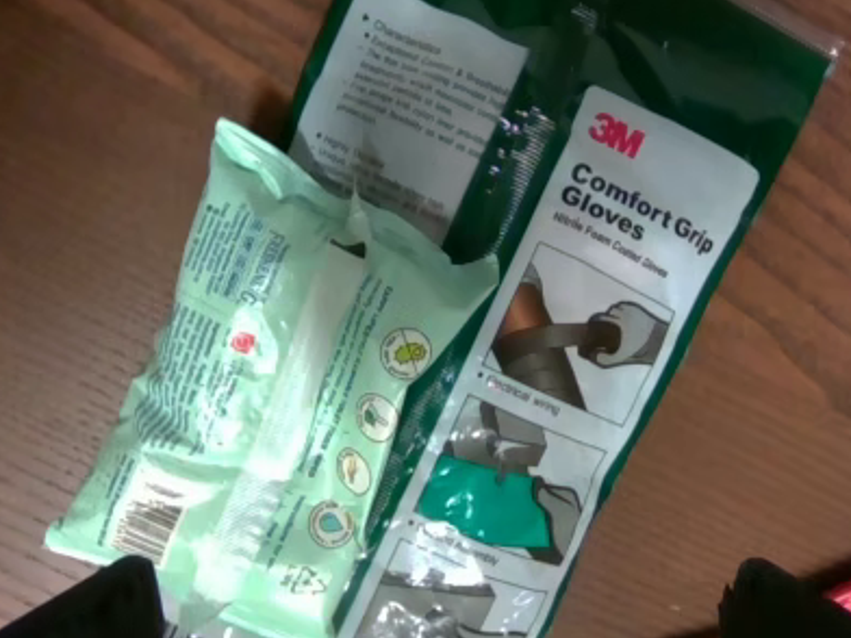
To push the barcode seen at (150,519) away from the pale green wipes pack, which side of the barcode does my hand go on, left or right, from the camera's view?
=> right
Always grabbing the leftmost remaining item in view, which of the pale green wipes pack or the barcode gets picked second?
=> the pale green wipes pack
